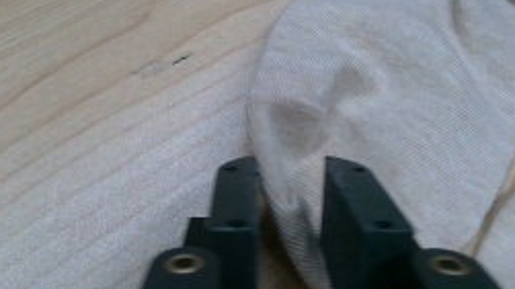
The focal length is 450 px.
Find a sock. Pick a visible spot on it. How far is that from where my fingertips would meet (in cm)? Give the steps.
Where the fingertips would meet: pixel (284, 200), depth: about 11.4 cm
Sock: pixel (411, 64), depth: about 12.1 cm
Forward = object depth - fingertip depth = 12.1 - 11.4 = 0.7 cm
Right of the fingertips: about 3.5 cm
Down from the fingertips: about -3.6 cm
Total distance = sqrt(forward^2 + right^2 + down^2) = sqrt(0.7^2 + 3.5^2 + (-3.6)^2) = 5.1 cm
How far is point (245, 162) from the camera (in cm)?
9.7
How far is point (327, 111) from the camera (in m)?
0.106
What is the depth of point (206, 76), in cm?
13.6
